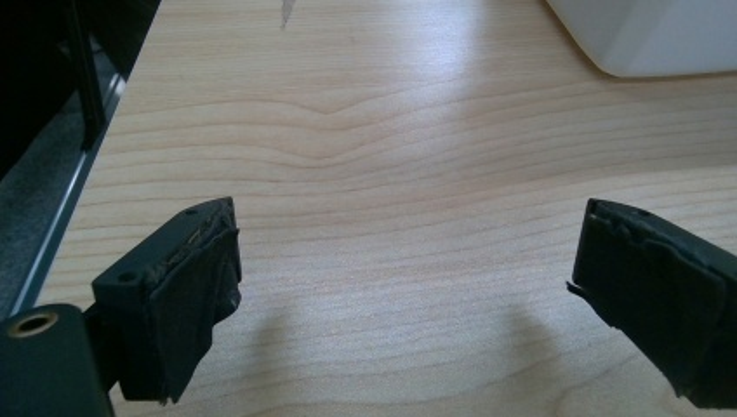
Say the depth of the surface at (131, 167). 140 mm
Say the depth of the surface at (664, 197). 130 mm
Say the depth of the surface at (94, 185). 136 mm
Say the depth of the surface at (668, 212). 127 mm
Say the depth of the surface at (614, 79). 167 mm
